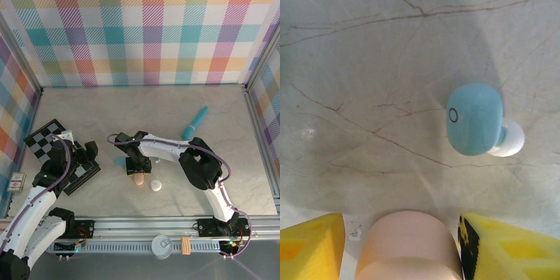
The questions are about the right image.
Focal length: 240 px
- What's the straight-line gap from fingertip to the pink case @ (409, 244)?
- It's 0.4 inches.
